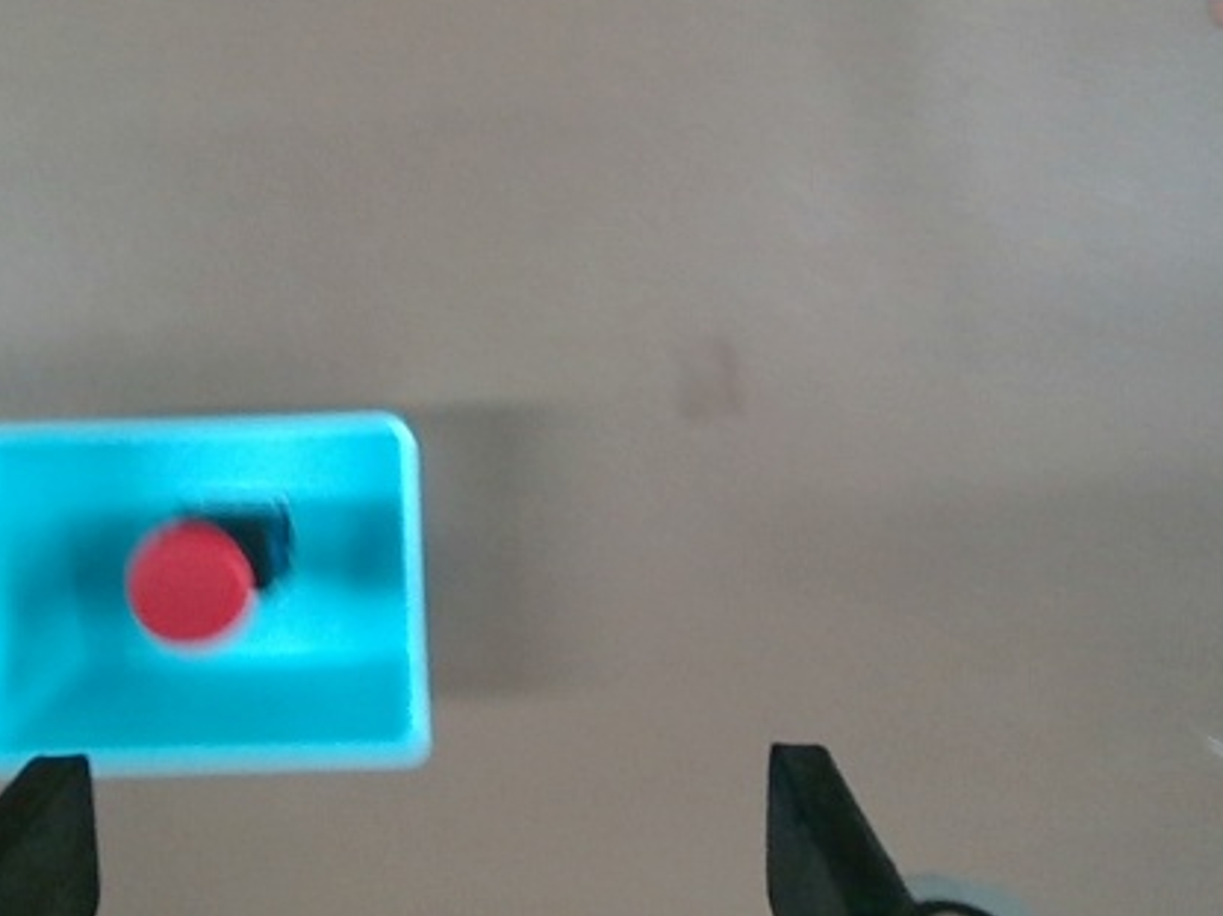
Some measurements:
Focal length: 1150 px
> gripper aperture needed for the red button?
~0.037 metres
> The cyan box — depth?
~0.412 metres
